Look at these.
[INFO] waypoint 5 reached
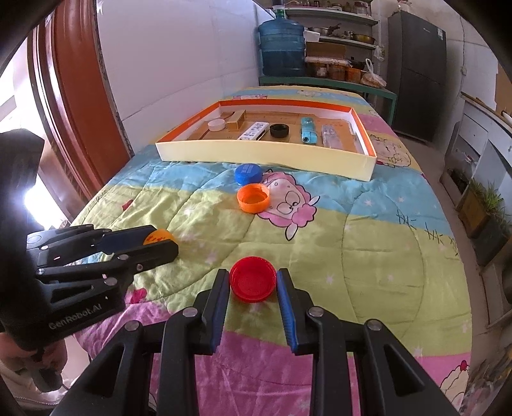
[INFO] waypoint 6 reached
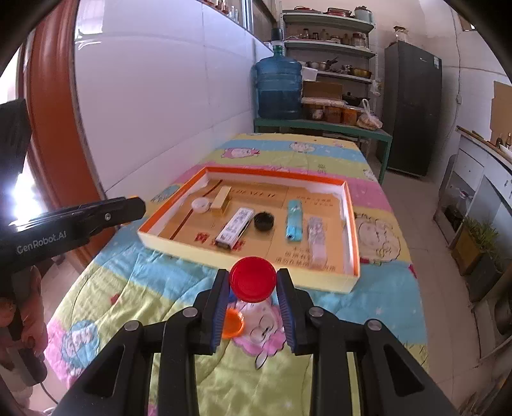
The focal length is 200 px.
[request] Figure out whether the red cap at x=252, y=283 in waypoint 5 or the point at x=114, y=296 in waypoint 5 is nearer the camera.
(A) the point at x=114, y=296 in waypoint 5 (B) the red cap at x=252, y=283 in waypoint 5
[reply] A
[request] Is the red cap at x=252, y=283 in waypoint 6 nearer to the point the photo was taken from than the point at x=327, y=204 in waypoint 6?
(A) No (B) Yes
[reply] B
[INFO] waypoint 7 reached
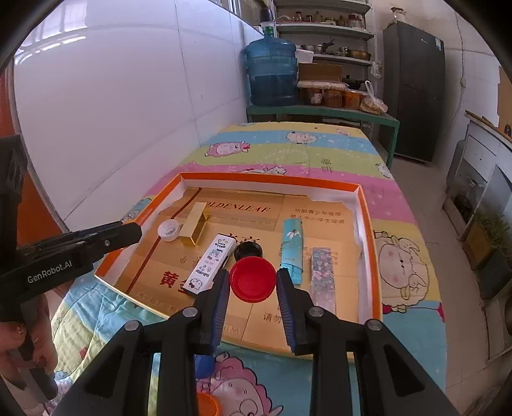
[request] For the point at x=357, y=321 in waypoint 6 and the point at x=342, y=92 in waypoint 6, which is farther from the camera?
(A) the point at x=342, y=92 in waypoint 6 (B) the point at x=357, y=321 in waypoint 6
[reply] A
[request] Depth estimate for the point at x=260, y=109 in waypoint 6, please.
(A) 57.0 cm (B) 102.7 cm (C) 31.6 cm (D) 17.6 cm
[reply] B
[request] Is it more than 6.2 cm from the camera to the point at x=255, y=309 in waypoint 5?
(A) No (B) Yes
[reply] B
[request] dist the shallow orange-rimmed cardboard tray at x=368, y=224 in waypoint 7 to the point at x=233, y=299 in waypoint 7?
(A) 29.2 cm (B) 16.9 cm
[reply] B
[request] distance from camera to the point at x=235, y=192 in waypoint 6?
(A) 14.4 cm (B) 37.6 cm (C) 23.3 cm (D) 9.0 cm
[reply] B
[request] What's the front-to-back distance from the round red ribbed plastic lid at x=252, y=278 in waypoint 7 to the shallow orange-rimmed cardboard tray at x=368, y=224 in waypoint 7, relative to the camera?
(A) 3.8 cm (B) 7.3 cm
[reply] B
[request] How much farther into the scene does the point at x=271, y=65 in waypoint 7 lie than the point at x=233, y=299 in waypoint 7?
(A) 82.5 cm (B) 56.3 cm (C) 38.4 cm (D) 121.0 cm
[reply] B
